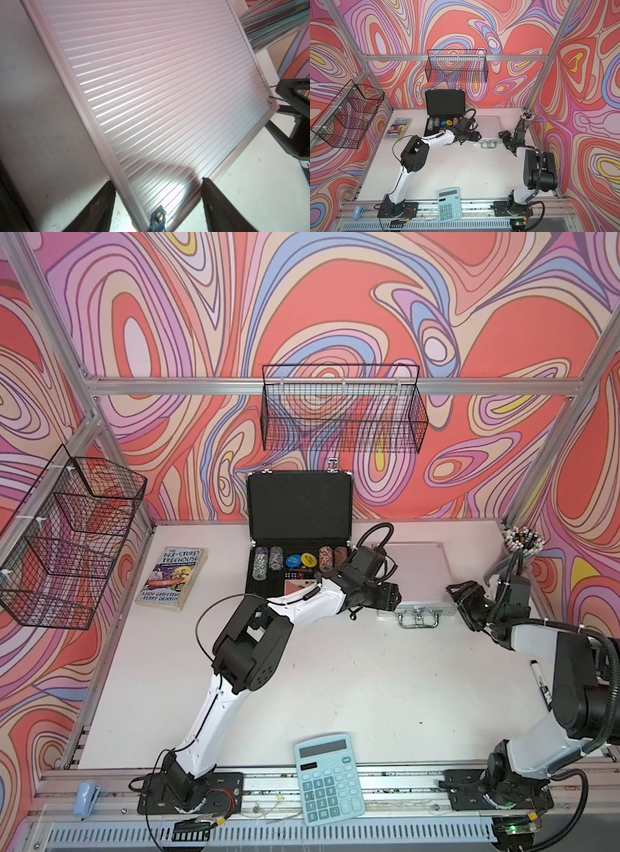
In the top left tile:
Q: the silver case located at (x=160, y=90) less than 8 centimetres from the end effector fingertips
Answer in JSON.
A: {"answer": true}
